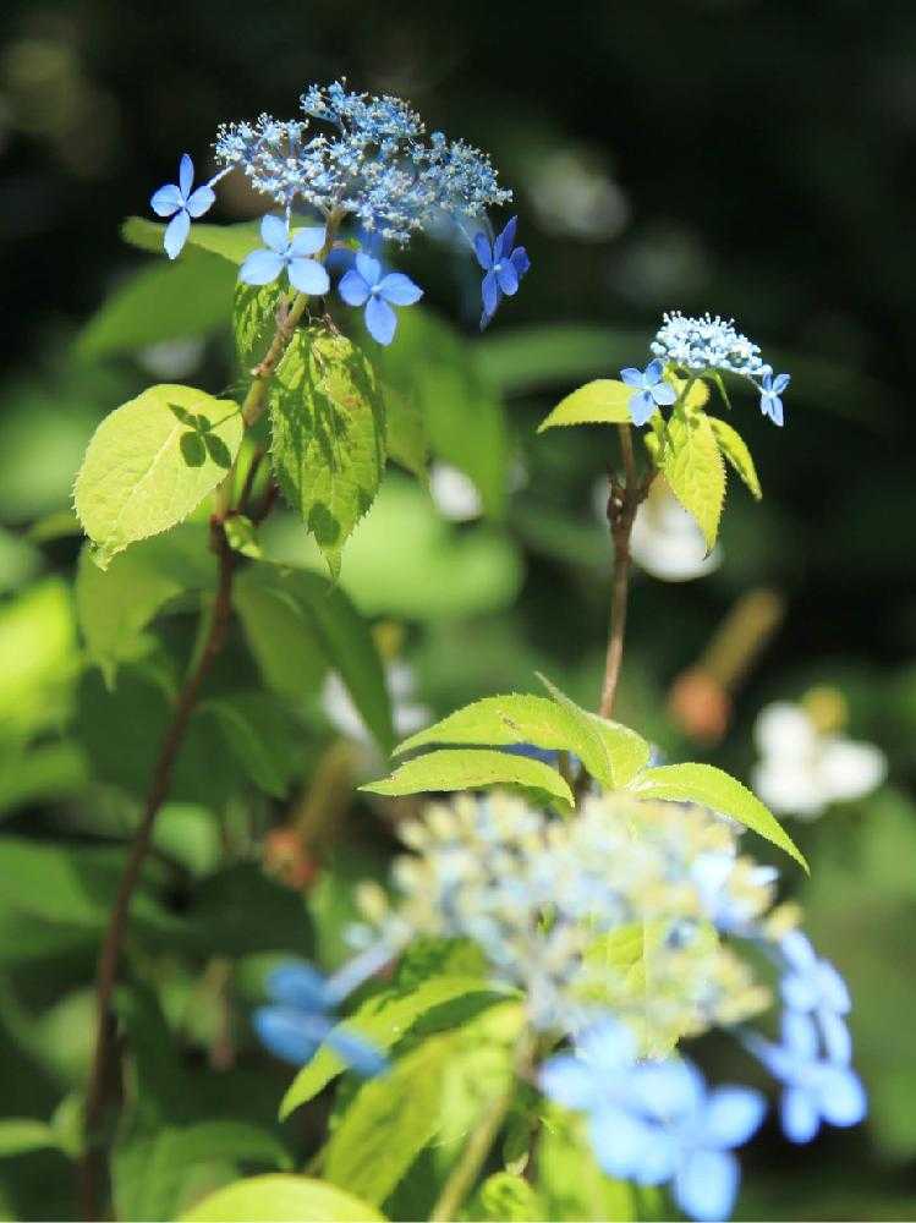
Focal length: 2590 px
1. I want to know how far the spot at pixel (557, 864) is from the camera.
about 47.3 cm
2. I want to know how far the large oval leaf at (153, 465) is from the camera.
about 54.1 cm
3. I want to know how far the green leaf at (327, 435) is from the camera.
about 54.1 cm
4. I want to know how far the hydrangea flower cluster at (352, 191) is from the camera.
about 57.8 cm
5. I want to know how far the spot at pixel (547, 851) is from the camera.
about 48.6 cm
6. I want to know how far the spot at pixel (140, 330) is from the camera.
about 77.1 cm
